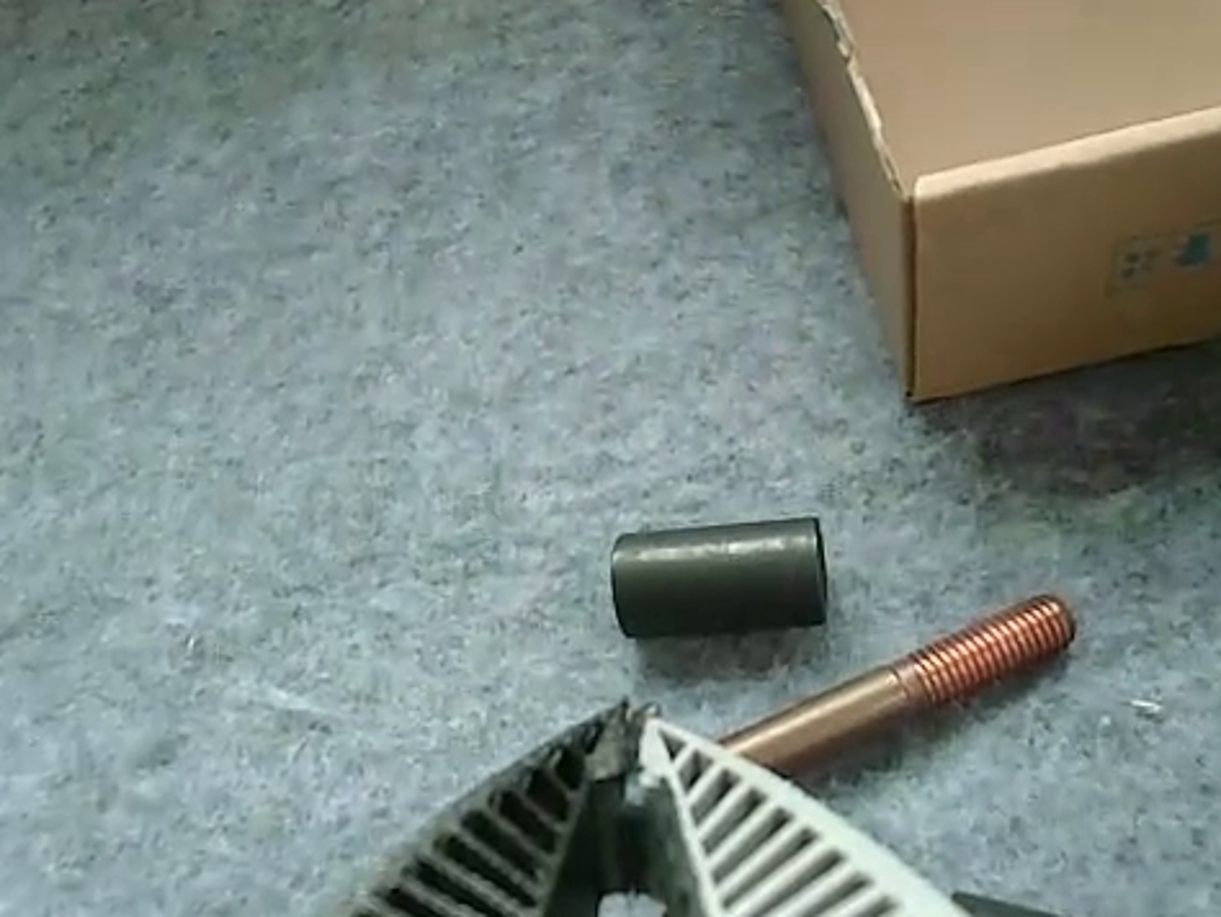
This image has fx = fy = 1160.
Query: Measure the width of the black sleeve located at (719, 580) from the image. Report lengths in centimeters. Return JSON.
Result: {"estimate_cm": 1.7}
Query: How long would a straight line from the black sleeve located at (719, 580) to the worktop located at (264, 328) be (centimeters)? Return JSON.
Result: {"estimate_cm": 12.9}
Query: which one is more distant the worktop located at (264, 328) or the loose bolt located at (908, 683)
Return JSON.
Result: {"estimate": "worktop"}
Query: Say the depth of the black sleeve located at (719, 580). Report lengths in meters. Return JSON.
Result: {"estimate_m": 0.187}
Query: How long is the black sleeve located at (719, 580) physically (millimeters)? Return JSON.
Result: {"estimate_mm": 35}
